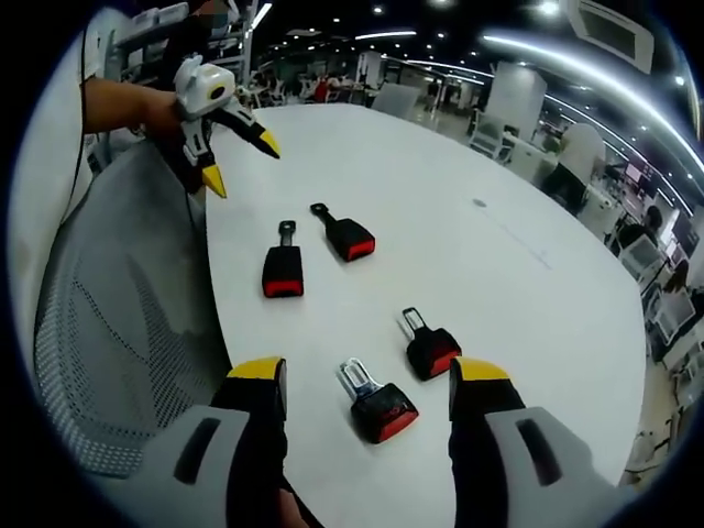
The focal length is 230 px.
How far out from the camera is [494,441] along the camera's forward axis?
0.046 metres

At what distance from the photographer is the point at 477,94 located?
10.816ft

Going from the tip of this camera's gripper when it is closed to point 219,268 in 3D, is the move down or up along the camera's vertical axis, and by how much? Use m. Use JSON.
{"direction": "up", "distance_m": 0.055}

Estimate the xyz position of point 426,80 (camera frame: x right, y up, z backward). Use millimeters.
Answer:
(1419, 3908, -3682)

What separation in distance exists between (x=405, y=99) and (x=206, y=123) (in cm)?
160.4

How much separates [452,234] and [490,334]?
239 millimetres

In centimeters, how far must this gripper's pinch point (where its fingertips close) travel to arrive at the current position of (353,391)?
11.5

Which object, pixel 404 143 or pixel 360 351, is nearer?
pixel 360 351

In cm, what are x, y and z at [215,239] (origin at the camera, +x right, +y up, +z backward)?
(-24.9, 4.4, -34.7)

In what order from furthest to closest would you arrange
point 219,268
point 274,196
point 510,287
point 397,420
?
point 274,196 > point 510,287 > point 219,268 > point 397,420

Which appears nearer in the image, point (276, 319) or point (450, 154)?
point (276, 319)

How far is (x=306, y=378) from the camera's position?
0.722ft

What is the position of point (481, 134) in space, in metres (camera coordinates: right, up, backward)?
(1.560, 1.667, -2.365)

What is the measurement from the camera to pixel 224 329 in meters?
0.241

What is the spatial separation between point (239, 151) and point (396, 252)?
0.672 m

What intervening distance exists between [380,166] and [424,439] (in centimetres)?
65.6

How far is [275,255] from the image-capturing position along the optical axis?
303 mm

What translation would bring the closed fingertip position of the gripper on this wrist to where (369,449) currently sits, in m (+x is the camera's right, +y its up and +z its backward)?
(0.005, -0.115, -0.048)

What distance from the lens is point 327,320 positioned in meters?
0.277

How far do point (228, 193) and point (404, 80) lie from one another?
521.3 cm

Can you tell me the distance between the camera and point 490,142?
231.6cm

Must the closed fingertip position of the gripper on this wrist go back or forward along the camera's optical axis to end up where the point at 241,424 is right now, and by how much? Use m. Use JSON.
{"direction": "back", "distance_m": 0.071}

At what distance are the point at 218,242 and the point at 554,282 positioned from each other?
71.1 centimetres

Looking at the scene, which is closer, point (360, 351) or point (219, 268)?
point (360, 351)

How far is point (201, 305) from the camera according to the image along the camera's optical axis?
261mm

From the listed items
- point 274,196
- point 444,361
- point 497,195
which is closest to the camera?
point 444,361

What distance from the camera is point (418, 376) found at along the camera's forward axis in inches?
9.34
